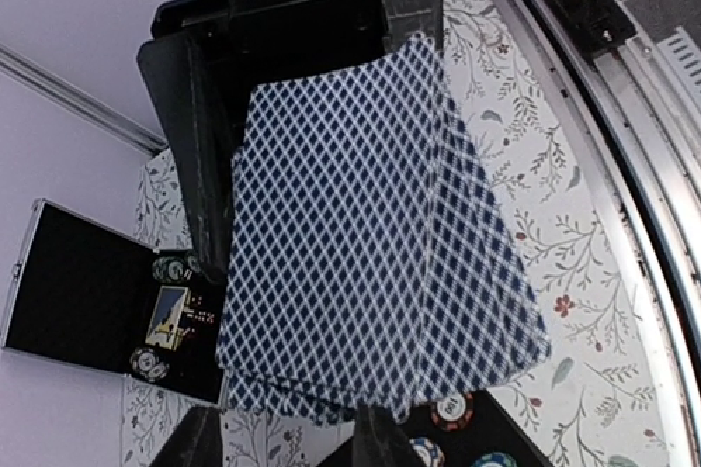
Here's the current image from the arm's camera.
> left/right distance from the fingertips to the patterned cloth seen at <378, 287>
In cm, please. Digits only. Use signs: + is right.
+2.0
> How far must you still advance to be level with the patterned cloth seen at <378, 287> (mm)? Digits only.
21
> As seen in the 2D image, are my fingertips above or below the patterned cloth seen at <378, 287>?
below
